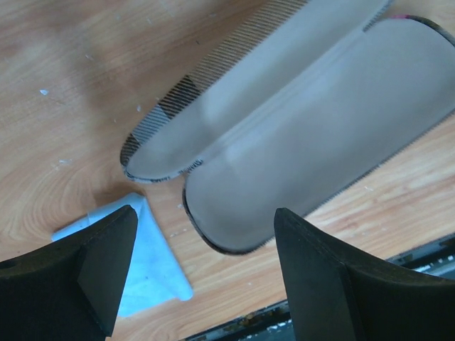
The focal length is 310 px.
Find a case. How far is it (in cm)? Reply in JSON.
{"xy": [322, 99], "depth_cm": 17.6}
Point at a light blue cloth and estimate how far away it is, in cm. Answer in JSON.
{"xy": [156, 280], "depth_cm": 23.2}
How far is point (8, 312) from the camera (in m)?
0.055
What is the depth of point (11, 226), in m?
0.190
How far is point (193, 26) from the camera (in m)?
0.151
